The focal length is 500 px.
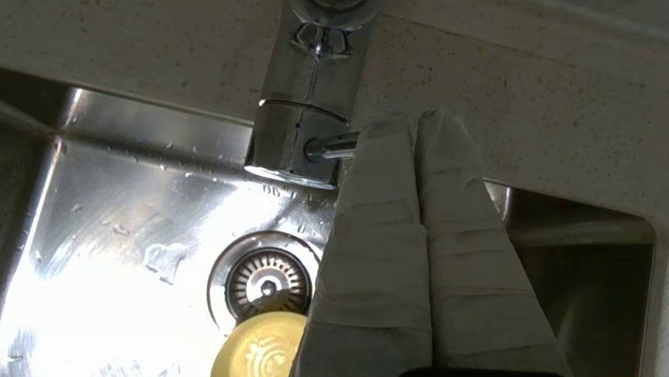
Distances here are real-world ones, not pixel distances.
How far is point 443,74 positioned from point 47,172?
38.5 centimetres

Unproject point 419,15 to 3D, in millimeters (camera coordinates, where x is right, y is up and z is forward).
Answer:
(51, 105, 297)

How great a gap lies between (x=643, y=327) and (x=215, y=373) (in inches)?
13.08

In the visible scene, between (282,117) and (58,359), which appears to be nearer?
(282,117)

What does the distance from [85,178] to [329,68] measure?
1.153ft

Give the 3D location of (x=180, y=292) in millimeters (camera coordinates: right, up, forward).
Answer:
(-145, -97, 487)

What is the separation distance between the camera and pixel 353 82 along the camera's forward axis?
23.8cm

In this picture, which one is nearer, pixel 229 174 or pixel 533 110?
pixel 533 110

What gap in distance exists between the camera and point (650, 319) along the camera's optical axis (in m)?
0.316

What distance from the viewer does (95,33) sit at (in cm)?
27.5

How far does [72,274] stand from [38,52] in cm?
27.5

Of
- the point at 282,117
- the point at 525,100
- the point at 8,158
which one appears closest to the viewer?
the point at 282,117

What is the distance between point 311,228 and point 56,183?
0.797ft

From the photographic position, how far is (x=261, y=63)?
0.941 feet

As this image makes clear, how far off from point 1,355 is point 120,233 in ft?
0.473

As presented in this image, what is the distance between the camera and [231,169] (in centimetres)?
49.1

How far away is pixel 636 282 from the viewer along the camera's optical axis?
0.331 m

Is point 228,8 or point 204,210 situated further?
point 204,210

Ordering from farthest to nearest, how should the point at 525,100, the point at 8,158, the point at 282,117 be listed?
the point at 8,158, the point at 525,100, the point at 282,117

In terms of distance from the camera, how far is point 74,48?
10.78 inches

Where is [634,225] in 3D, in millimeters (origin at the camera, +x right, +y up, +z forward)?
(201, -25, 328)

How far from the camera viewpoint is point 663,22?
0.265m

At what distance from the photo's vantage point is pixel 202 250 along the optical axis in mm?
491
